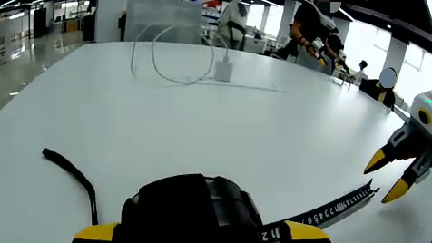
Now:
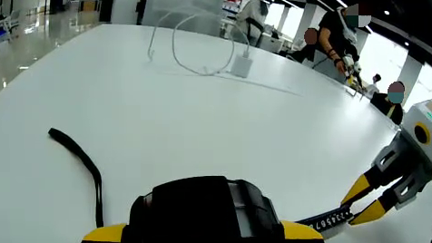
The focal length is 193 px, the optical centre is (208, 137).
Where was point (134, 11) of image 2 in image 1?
[117, 27]
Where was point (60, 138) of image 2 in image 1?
[53, 157]
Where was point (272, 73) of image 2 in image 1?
[256, 74]
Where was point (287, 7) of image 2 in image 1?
[267, 7]
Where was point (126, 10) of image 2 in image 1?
[109, 27]
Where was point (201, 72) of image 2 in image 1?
[184, 82]
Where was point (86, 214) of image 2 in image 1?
[82, 223]
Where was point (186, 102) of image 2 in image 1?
[171, 111]
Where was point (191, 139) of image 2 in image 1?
[177, 146]
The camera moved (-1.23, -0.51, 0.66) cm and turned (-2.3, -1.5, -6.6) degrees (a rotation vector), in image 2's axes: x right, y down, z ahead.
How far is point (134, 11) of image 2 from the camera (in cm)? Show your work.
In image 1: (117, 27)
Lens distortion: too large to triangulate
Estimated depth ≈ 417.7 cm
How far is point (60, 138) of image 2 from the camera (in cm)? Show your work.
In image 1: (53, 157)
Lens distortion: too large to triangulate
Estimated depth ≈ 17.7 cm
